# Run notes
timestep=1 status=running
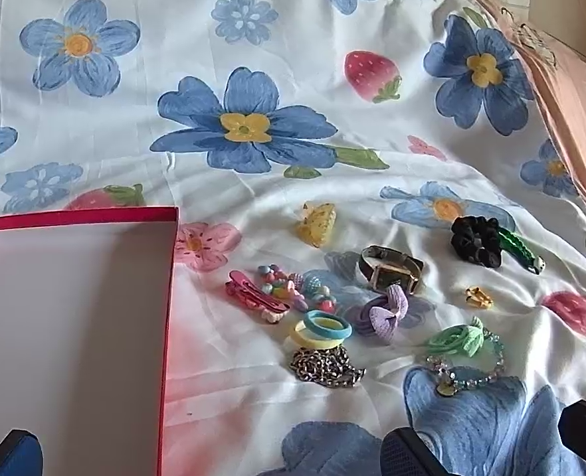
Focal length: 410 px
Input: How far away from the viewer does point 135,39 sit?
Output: ~55.8 cm.
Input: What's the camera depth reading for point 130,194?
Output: ~44.7 cm.
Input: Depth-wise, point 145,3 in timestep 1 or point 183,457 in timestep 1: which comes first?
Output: Point 183,457 in timestep 1.
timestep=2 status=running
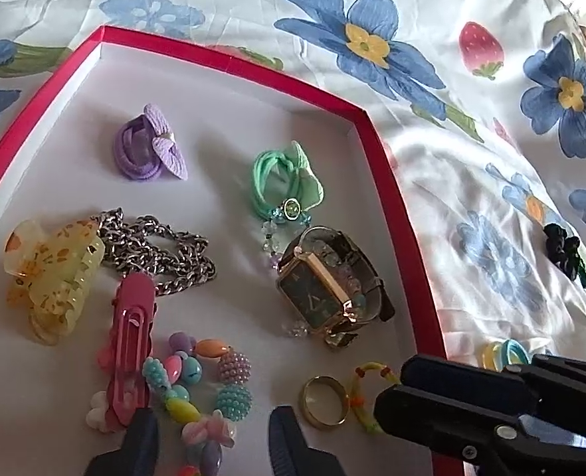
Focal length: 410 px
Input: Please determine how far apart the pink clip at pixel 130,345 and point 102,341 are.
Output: ~1.4 cm.
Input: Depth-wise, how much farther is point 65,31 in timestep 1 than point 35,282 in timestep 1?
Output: ~21.0 cm.
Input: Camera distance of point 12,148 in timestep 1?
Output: ~48.9 cm.
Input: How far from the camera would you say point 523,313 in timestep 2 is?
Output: ~30.3 cm.
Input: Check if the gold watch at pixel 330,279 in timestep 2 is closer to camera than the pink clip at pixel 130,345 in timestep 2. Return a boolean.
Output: False
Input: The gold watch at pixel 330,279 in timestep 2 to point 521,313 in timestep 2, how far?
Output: ~21.8 cm.
